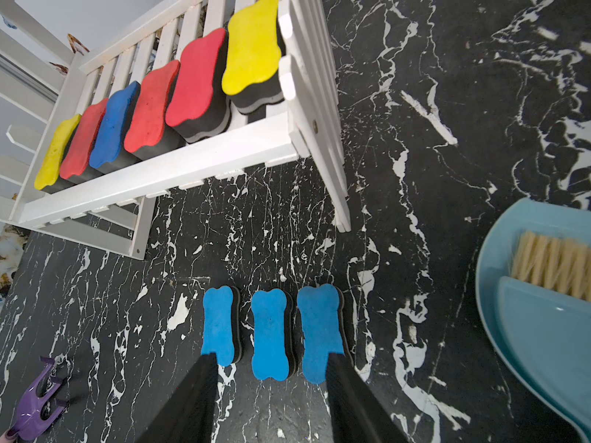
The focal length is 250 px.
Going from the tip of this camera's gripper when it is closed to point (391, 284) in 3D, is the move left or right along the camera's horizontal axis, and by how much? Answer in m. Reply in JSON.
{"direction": "right", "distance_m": 0.089}

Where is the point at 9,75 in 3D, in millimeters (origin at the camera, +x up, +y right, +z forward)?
(144, -301, 235)

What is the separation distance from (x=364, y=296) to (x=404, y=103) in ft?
0.624

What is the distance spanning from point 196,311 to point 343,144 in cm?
24.3

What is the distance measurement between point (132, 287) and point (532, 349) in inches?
16.01

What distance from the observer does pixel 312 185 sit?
27.8 cm

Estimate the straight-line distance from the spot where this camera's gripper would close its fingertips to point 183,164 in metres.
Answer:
0.118

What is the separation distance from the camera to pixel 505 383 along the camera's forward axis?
0.586 ft

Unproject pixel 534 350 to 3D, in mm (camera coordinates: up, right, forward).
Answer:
(-74, 144, 165)

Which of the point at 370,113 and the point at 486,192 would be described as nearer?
the point at 486,192

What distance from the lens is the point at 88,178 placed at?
0.611 ft

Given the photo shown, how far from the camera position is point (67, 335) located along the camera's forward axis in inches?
13.54

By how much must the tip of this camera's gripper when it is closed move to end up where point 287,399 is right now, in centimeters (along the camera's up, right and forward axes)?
(-9.4, 0.1, 12.3)

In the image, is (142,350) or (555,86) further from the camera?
(142,350)

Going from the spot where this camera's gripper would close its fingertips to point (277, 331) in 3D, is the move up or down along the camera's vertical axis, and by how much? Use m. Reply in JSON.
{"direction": "down", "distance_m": 0.040}

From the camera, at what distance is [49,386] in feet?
1.053

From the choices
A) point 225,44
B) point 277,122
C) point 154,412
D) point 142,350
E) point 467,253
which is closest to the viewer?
point 277,122

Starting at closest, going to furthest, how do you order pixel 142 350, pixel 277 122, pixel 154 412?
pixel 277 122, pixel 154 412, pixel 142 350

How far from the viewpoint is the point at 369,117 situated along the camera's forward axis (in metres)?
0.280

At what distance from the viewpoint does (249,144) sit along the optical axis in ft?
0.440

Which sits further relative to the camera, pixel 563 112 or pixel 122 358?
pixel 122 358

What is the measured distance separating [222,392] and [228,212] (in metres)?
0.183

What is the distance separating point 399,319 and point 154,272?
29.7 centimetres

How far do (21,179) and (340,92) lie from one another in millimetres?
349

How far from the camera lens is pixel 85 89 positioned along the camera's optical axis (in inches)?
10.87

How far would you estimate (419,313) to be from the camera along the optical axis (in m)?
0.207

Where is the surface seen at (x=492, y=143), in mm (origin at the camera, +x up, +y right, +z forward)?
(62, 166, 230)
